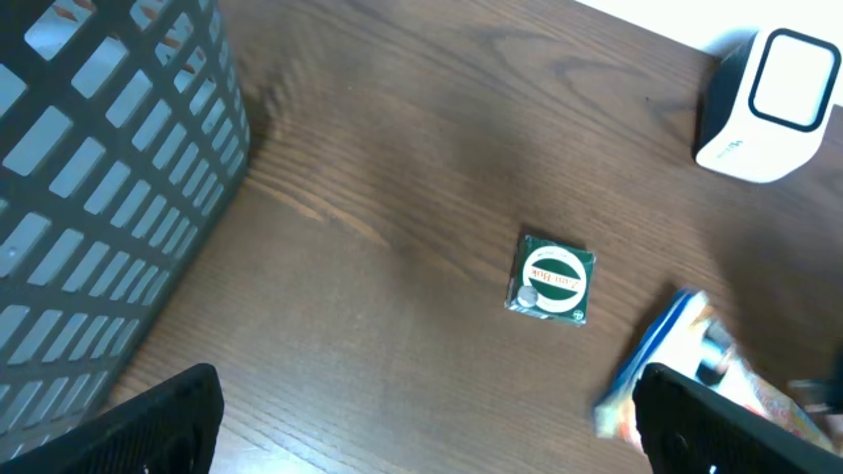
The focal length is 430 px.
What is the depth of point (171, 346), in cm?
33.4
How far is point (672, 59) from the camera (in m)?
0.47
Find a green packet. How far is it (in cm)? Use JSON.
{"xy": [555, 267], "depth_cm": 35.9}
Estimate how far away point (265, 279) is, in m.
0.36
